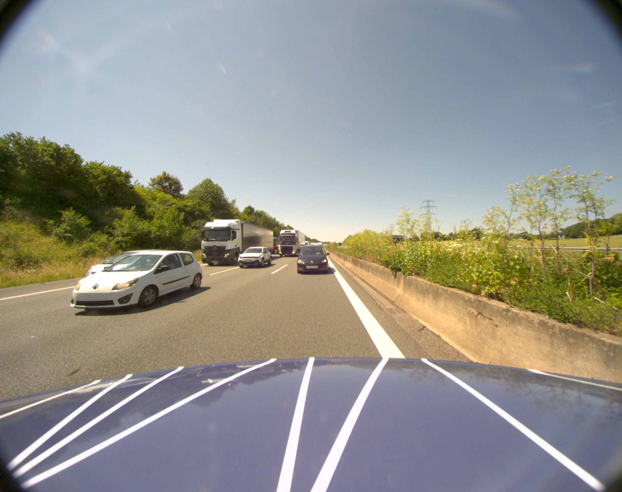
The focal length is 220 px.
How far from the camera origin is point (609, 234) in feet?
8.21

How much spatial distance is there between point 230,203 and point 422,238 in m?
46.8

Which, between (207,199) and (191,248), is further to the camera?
(207,199)

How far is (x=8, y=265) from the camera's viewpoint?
1227 centimetres

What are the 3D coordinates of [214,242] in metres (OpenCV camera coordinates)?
(-7.84, -0.49, 17.49)

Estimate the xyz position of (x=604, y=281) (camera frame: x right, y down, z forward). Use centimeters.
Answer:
(343, 38, 256)

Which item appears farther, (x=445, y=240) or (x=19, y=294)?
(x=19, y=294)

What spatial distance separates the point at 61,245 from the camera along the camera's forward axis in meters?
16.5

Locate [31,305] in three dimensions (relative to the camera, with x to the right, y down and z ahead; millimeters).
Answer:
(-8678, 1750, 6741)

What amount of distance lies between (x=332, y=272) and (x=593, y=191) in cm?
1145

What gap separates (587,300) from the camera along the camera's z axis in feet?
8.83

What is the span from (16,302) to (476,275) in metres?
12.7

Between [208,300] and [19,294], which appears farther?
[19,294]

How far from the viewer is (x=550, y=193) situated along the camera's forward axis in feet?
9.04

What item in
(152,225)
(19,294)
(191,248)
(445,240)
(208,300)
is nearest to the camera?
(445,240)

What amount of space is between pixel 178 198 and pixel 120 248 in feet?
66.1

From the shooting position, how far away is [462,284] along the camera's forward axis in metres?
3.46

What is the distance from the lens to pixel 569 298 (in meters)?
2.44

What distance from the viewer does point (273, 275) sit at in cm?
1273

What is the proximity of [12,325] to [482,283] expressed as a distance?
951cm

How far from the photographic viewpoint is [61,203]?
21271 mm

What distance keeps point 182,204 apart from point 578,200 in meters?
40.0

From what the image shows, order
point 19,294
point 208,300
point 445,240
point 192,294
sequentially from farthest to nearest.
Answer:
point 19,294, point 192,294, point 208,300, point 445,240
